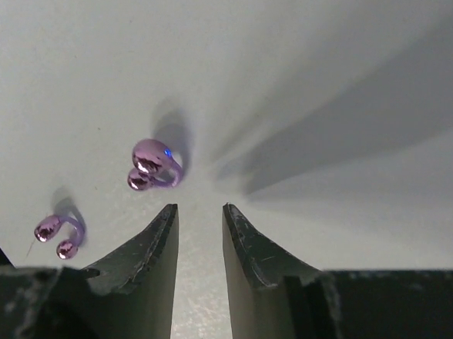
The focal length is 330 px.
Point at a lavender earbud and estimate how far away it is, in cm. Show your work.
Position in the image: (154, 162)
Edges: (134, 164), (179, 164)
Size in the image = 179 - 134 = 45 px
Actual size ~ 2.1 cm
Depth = focal length * actual size / size in the image = 330 * 2.1 / 45 = 15.4 cm
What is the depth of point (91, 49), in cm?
15.7
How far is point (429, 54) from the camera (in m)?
0.11
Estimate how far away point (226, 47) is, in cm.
13.3
